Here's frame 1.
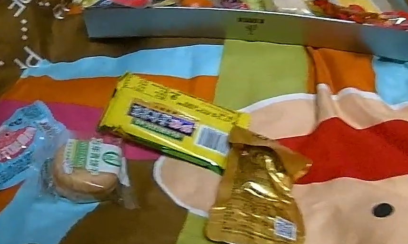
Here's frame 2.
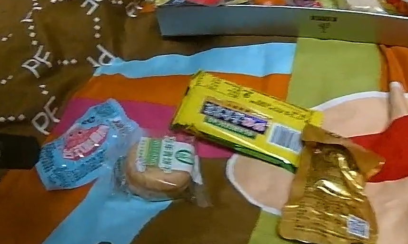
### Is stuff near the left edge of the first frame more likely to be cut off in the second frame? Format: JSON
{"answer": "no"}

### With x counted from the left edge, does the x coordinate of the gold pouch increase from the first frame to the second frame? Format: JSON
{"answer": "yes"}

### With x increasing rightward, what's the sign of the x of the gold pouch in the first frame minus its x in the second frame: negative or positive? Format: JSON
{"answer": "negative"}

